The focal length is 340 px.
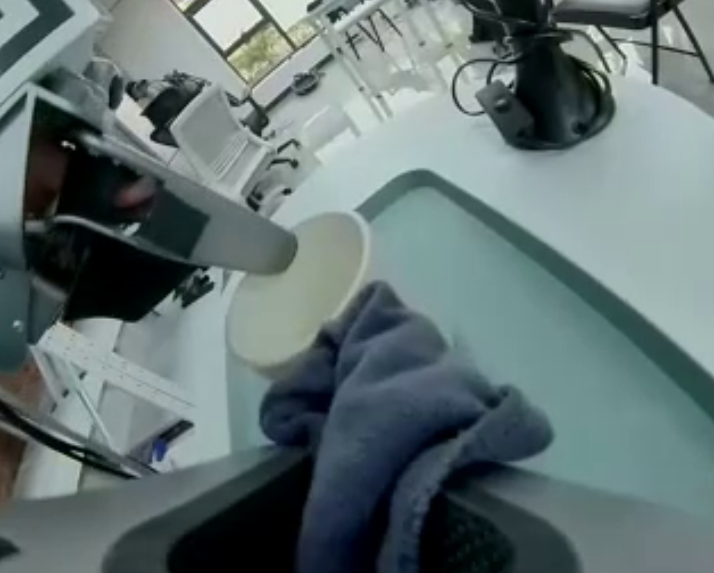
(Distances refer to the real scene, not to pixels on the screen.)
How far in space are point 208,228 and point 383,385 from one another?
3.54 inches

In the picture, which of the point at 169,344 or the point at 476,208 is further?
the point at 169,344

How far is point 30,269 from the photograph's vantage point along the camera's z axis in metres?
0.094

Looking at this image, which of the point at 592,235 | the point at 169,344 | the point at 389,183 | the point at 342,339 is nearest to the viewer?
the point at 342,339

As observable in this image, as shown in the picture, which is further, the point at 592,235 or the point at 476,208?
the point at 476,208

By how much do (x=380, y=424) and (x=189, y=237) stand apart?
0.098 m

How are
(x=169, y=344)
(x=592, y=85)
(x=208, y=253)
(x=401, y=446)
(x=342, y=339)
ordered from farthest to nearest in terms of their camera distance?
(x=169, y=344) → (x=592, y=85) → (x=208, y=253) → (x=342, y=339) → (x=401, y=446)

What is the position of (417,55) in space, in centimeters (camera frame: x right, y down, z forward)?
(51.7, -190.7, 250.2)

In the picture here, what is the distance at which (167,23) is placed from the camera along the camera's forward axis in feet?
10.936

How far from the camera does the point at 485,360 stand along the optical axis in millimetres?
174

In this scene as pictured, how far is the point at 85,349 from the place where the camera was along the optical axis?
0.795 m

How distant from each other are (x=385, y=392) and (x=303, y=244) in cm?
9.2

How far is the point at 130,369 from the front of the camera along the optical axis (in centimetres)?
89.8

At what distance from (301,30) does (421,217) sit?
4866 millimetres

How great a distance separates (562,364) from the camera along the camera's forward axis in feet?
0.492

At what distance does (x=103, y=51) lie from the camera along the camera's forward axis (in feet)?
10.702

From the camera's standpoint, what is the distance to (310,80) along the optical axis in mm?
3737

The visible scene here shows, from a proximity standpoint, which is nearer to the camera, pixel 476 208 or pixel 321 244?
pixel 321 244

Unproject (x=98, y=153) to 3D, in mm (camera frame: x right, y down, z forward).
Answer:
(-85, -44, 91)

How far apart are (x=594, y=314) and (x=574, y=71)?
18.5 cm

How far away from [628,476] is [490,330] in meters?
0.097

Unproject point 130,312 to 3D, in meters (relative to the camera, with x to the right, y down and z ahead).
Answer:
(-0.117, 0.014, 0.157)

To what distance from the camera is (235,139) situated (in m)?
1.713
